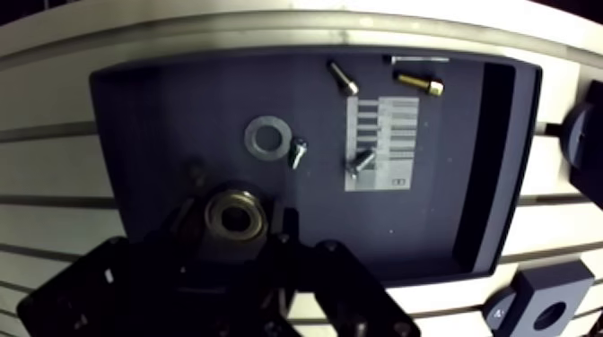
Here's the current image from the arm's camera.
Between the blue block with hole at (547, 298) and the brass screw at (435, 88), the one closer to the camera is the brass screw.
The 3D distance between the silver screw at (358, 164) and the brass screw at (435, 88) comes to 53 millimeters.
